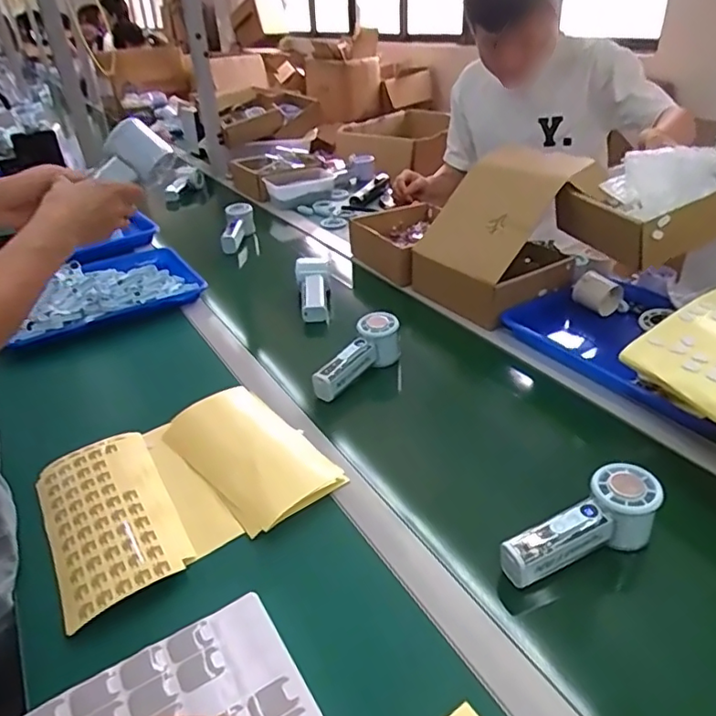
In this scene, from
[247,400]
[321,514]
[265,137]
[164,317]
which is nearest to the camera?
[321,514]

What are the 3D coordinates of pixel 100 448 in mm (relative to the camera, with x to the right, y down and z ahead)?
(-293, 104, 650)

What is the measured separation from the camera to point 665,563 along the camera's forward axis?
2.057ft

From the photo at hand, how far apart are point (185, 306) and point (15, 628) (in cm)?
57.2

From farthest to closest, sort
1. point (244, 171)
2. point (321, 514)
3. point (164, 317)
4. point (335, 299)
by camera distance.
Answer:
1. point (244, 171)
2. point (335, 299)
3. point (164, 317)
4. point (321, 514)

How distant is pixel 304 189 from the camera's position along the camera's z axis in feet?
4.519

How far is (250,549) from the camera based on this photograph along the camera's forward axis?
55.6cm

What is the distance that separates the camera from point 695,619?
60.4cm

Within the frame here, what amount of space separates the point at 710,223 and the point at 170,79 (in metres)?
2.450

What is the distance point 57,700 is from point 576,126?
4.373 feet

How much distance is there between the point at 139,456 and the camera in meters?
0.655

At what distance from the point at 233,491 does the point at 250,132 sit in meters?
1.288

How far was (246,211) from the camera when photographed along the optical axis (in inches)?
48.39

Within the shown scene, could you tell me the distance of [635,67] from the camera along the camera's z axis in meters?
1.137

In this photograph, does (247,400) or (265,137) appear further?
(265,137)

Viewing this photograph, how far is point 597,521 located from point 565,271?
1.561ft

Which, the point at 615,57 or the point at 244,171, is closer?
the point at 615,57

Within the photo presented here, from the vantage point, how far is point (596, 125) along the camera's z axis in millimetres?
1248

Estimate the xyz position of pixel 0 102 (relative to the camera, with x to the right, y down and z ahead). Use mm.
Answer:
(-1402, -1001, 2237)

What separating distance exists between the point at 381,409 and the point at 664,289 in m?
0.553

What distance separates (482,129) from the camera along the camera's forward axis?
1.413 m

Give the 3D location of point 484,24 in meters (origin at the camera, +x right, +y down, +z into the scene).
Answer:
(0.272, -0.719, 1.228)

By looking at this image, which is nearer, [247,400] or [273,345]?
[247,400]
